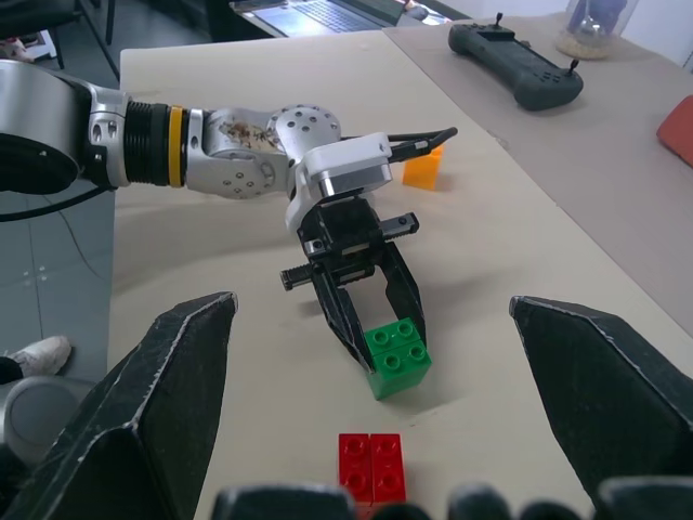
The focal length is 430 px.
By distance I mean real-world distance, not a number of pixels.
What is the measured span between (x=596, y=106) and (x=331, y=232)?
0.461 metres

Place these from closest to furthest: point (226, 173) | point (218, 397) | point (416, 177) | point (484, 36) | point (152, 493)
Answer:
1. point (152, 493)
2. point (218, 397)
3. point (226, 173)
4. point (416, 177)
5. point (484, 36)

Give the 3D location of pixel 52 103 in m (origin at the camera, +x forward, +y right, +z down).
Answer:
(0.256, -0.176, -0.096)

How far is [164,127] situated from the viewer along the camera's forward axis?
0.286 m

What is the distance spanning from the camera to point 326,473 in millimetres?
233

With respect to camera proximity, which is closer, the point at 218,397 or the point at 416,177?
the point at 218,397

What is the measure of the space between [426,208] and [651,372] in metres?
0.328

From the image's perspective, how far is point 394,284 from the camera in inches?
11.20

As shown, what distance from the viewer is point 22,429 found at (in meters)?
0.300

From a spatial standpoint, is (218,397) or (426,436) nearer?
(218,397)

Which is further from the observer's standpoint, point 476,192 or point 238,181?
point 476,192

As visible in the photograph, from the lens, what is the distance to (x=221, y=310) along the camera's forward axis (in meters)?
0.093

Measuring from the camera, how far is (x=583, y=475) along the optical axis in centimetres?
7.7

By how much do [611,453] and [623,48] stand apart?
2.712ft

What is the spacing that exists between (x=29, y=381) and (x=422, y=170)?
1.174 feet

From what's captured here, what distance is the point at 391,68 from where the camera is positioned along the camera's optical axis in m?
0.585

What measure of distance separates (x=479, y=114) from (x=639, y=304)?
28.8 cm

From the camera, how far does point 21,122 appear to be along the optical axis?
0.241 meters

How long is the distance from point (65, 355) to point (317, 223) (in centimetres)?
108.6

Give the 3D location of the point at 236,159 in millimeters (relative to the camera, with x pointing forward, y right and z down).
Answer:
(295, -74, -71)

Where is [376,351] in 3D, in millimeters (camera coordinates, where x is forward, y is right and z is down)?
(243, 18, 50)

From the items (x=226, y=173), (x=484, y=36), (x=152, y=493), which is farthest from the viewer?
(x=484, y=36)

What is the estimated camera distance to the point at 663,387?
0.203 ft
